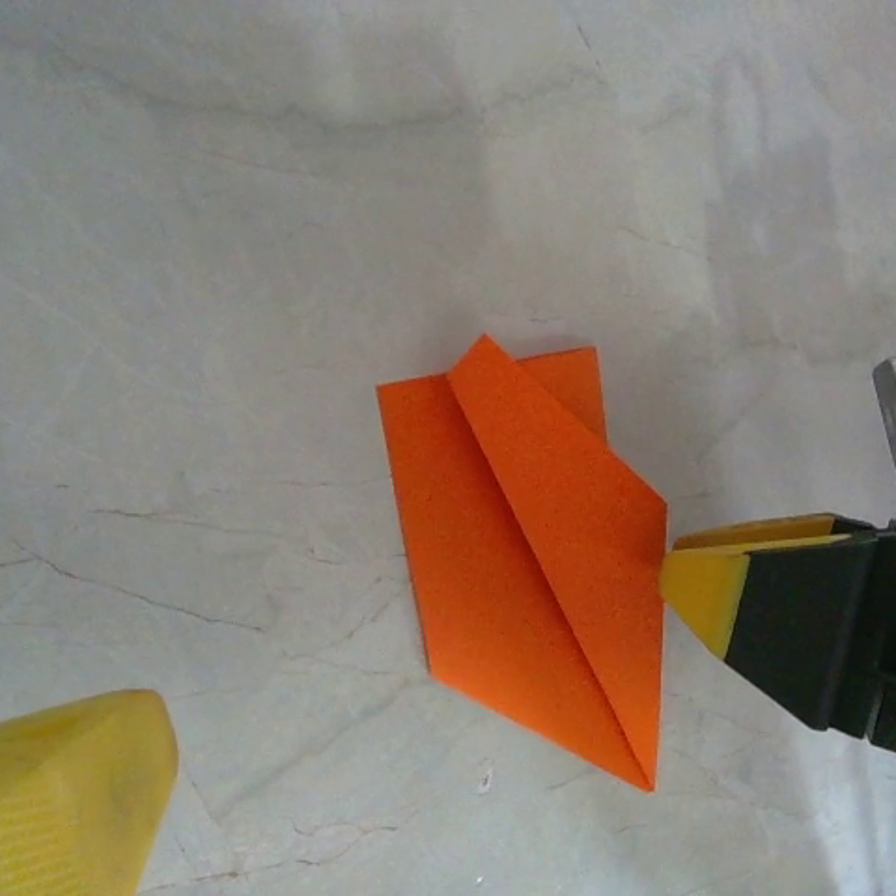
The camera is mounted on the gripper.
1. After going 4.6 inches forward, am I still short of the orange paper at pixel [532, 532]?
Yes
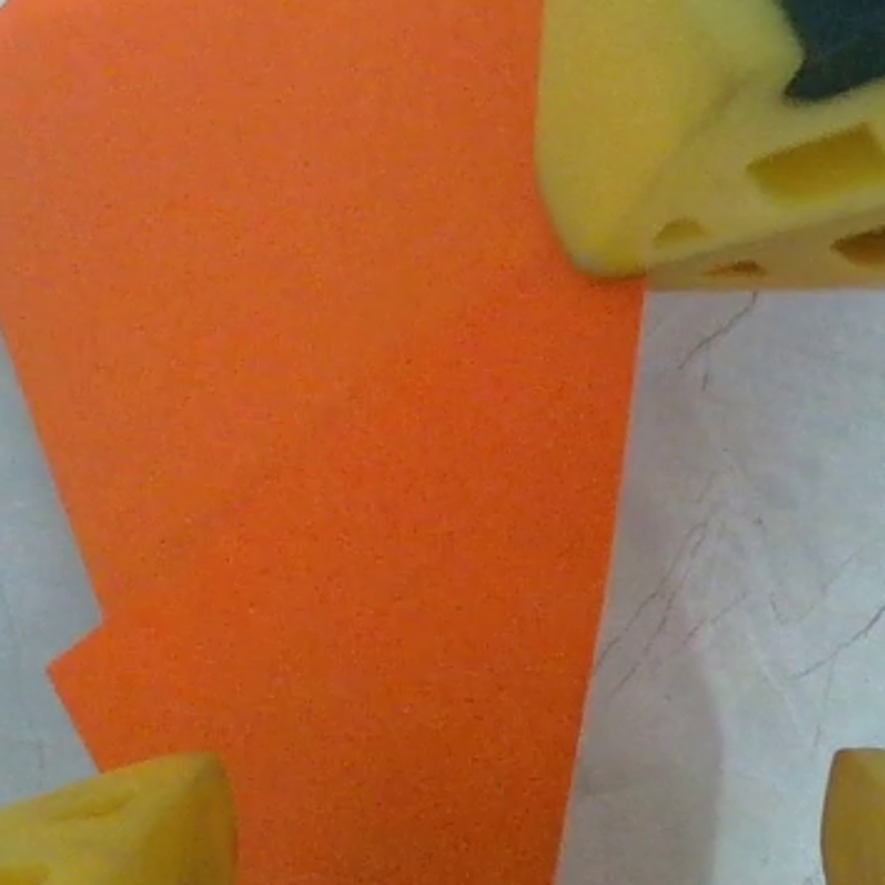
2. After going 2 inches forward, am I still short of the orange paper at pixel [175, 86]?
Yes
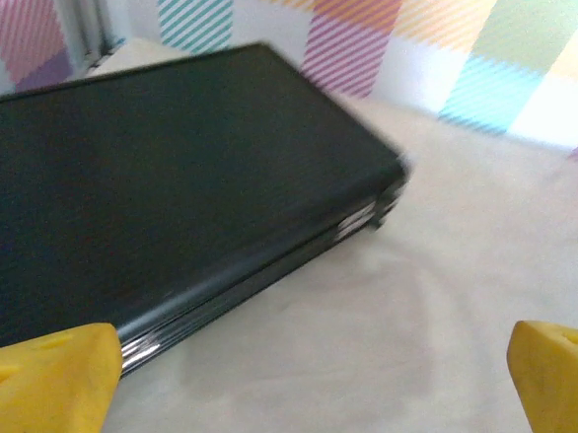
3. After going 4 inches forward, am I still short of the long rectangle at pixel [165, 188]?
Yes
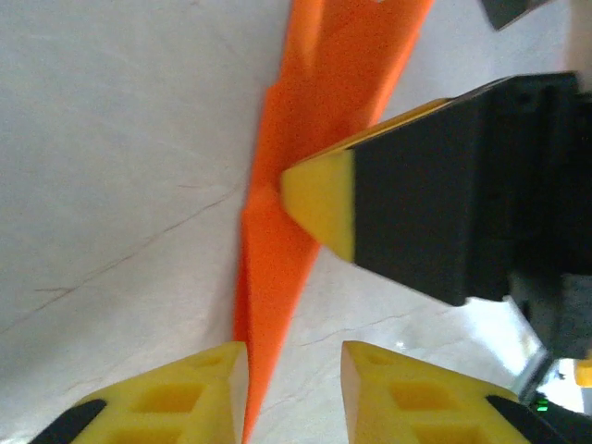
4. After going 1.9 inches forward, am I still short of the orange sheet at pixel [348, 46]?
Yes
